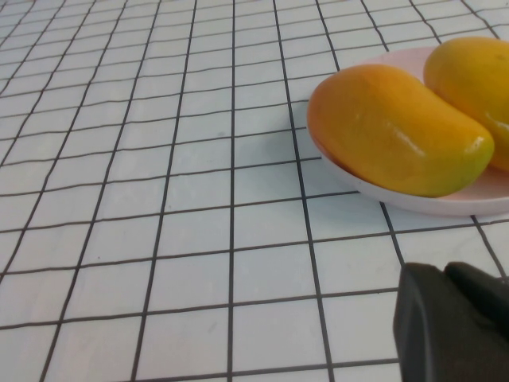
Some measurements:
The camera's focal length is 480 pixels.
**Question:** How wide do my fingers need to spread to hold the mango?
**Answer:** 0.067 metres.

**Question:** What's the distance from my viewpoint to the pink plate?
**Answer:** 0.280 metres.

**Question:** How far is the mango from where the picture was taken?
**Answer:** 0.276 metres.

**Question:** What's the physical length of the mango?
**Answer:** 0.117 metres.

